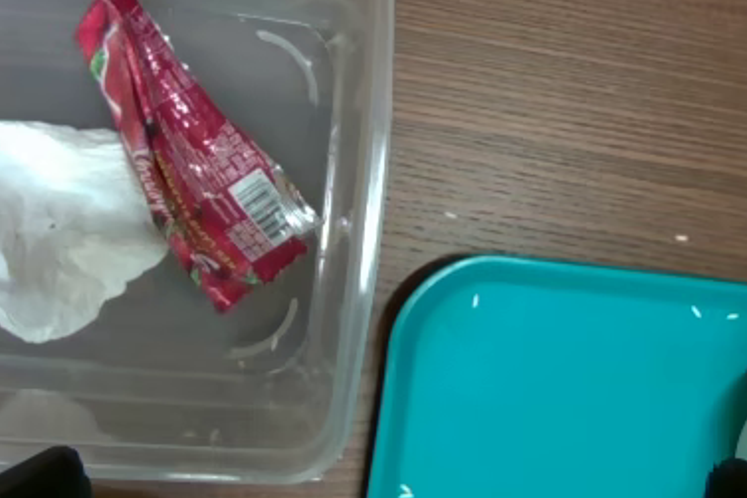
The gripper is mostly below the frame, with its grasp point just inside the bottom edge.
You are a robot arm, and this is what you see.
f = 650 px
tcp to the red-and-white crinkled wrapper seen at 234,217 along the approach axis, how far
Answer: 0.187 m
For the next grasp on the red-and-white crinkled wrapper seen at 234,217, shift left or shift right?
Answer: left
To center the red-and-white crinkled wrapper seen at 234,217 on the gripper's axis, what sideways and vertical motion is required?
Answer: 0.071 m left, then 0.036 m down
